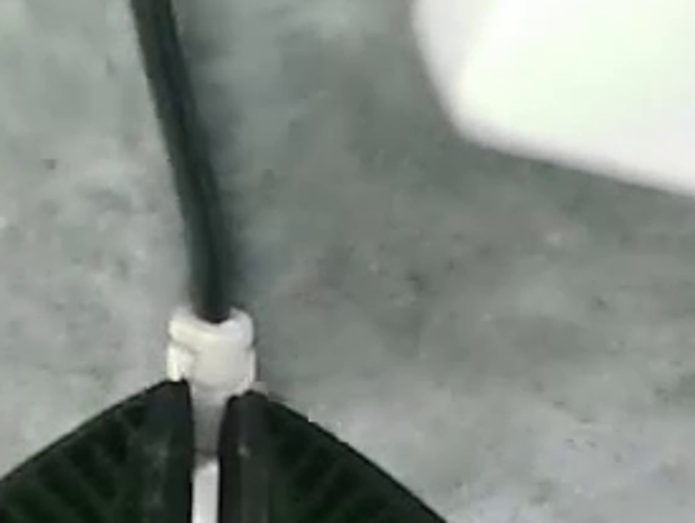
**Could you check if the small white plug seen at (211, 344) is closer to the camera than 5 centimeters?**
No.

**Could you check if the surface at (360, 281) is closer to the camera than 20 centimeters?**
Yes.

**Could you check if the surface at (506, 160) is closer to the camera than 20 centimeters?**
Yes.

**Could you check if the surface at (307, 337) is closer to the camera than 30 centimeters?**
Yes.

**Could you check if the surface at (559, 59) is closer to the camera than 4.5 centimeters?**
No.

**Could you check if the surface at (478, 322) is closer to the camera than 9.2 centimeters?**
No.

